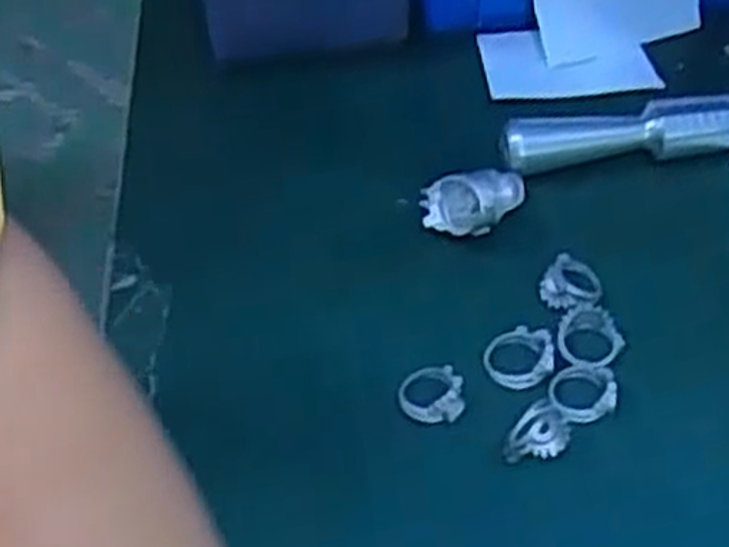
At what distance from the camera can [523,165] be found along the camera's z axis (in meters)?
0.438

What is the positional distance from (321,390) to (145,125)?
16.4 cm

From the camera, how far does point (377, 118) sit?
47.0cm

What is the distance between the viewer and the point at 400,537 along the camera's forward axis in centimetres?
35.2

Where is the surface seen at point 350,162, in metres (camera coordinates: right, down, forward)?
(-0.006, -0.045, 0.459)

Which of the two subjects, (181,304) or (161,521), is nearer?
(161,521)

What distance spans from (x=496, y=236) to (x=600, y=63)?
11.4cm

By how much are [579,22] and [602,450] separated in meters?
0.210

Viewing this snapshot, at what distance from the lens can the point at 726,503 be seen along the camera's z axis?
0.347 meters

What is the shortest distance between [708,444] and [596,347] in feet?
0.163

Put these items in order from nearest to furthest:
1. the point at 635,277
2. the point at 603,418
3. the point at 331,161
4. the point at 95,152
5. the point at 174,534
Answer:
1. the point at 174,534
2. the point at 603,418
3. the point at 635,277
4. the point at 331,161
5. the point at 95,152

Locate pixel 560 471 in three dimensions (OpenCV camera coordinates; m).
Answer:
(0.063, 0.063, 0.360)

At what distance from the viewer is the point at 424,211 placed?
42.6 centimetres

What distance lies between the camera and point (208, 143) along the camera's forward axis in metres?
0.476

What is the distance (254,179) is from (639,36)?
0.184 meters

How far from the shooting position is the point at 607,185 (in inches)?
17.28

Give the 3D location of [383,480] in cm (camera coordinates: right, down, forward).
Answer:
(0.6, 6.7, 36.3)

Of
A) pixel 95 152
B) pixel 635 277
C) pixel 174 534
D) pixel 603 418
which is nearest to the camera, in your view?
pixel 174 534

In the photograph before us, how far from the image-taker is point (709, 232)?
423 millimetres

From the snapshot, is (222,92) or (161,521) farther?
(222,92)

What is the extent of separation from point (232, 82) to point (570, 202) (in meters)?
0.164

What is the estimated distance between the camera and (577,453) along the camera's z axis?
0.362 m
